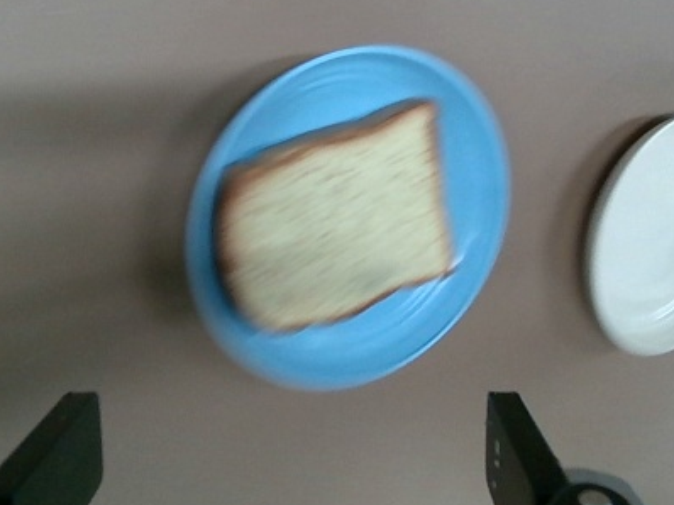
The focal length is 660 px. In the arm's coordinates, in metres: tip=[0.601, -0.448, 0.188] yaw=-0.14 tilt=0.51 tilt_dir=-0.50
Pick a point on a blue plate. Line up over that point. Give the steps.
Blue plate: at (341, 87)
Going straight down, the gripper lands at: (137, 195)
Error right in the image ~ 0.116 m
Error up in the image ~ 0.047 m
Image right, in the arm's axes = (cos(yaw), sin(yaw)) = (cos(-0.14), sin(-0.14)) = (0.990, -0.140)
Image up, in the arm's axes = (-sin(yaw), cos(yaw)) = (0.140, 0.990)
Move = error right * image right + error up * image up = 0.116 * (0.990, -0.140) + 0.047 * (0.140, 0.990) = (0.121, 0.030) m
Goal = tip + move = (0.601, -0.448) + (0.121, 0.030) = (0.722, -0.418) m
Distance to move = sqrt(0.121**2 + 0.030**2) = 0.125 m
Already lined up (within 0.02 m)? 0.125 >= 0.02, so no
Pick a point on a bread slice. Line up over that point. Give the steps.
Bread slice: at (329, 222)
Going straight down, the gripper lands at: (137, 195)
Error right in the image ~ 0.094 m
Error up in the image ~ -0.022 m
Image right, in the arm's axes = (cos(yaw), sin(yaw)) = (cos(-0.14), sin(-0.14)) = (0.990, -0.140)
Image up, in the arm's axes = (-sin(yaw), cos(yaw)) = (0.140, 0.990)
Move = error right * image right + error up * image up = 0.094 * (0.990, -0.140) + (-0.022) * (0.140, 0.990) = (0.090, -0.035) m
Goal = tip + move = (0.601, -0.448) + (0.090, -0.035) = (0.691, -0.483) m
Distance to move = sqrt(0.090**2 + (-0.035)**2) = 0.097 m
Already lined up (within 0.02 m)? 0.097 >= 0.02, so no
